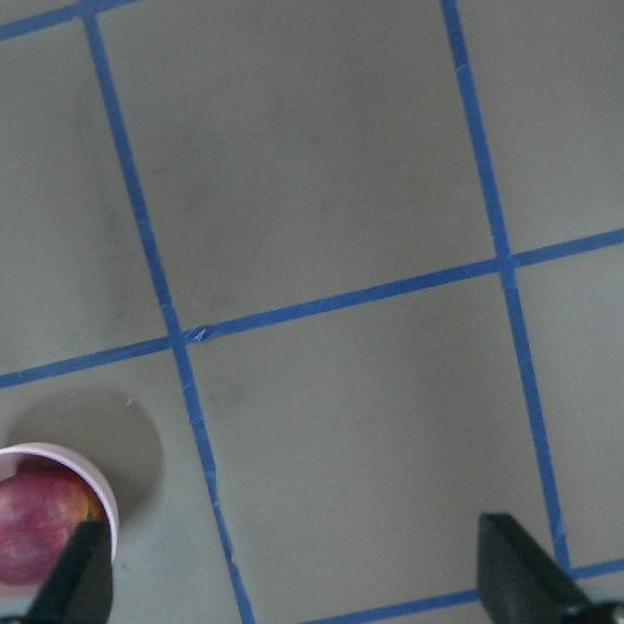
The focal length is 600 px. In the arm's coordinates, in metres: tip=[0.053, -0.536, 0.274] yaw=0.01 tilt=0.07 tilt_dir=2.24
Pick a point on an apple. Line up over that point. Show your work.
Apple: pixel (30, 512)
Going straight down, the gripper lands at: (281, 375)
Gap right in the image ≈ -0.162 m
Gap up in the image ≈ -0.076 m
Image right, in the arm's axes = (cos(yaw), sin(yaw)) = (cos(0.01), sin(0.01)) = (1.000, 0.010)
Image up, in the arm's axes = (-sin(yaw), cos(yaw)) = (-0.010, 1.000)
Move = gap right × image right + gap up × image up = -0.162 × (1.000, 0.010) + (-0.076) × (-0.010, 1.000) = (-0.161, -0.078) m
Goal = tip + move = (0.053, -0.536) + (-0.161, -0.078) = (-0.108, -0.614) m
Distance to move = √((-0.161)² + (-0.078)²) = 0.179 m
Lined up before the move (within 0.02 m)? 0.179 ≥ 0.02, so no
